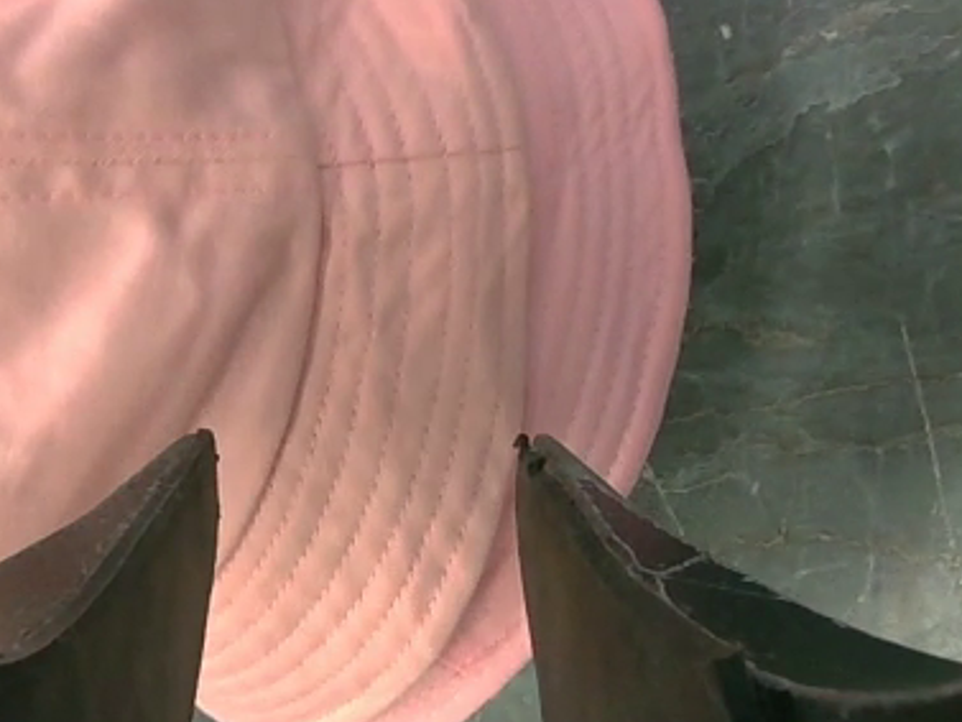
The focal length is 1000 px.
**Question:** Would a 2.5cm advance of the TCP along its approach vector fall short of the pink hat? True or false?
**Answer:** True

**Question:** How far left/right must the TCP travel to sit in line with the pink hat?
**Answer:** I need to move sideways to line up with the pink hat, and the move is 4.9cm left.

